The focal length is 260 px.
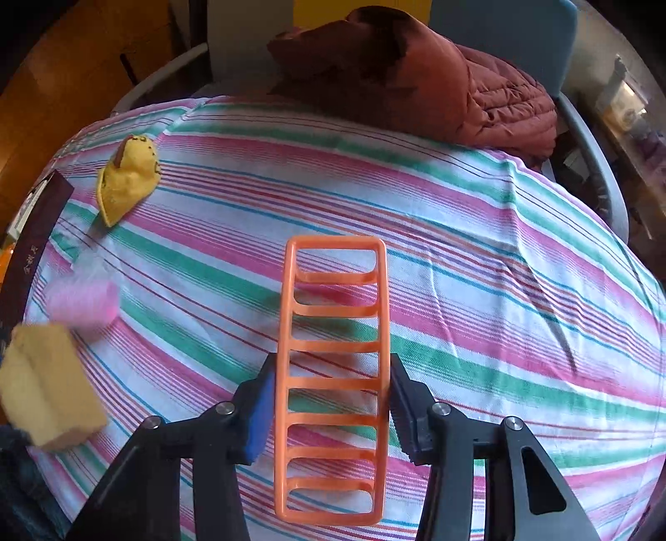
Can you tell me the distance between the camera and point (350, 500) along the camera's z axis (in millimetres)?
107

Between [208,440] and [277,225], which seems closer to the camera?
[208,440]

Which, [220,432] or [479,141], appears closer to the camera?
[220,432]

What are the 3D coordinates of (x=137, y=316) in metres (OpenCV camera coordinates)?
(-0.143, 0.022, 0.149)

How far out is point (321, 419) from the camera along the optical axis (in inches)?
4.06

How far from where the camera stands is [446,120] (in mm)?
159

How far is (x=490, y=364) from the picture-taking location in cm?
13.3

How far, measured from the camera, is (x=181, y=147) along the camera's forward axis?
0.215m

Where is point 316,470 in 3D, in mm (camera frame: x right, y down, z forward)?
(-8, 102, 116)

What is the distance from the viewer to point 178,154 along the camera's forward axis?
0.210 meters

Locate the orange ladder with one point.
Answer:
[333,316]

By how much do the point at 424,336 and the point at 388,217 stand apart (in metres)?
0.083

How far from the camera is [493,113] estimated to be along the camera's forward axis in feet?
0.623

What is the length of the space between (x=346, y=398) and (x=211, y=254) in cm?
12.9

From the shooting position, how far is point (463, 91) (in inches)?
5.23

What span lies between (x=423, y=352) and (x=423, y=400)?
0.062 m

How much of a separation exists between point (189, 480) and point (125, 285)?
6.05 inches

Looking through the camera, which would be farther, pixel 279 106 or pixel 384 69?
pixel 279 106
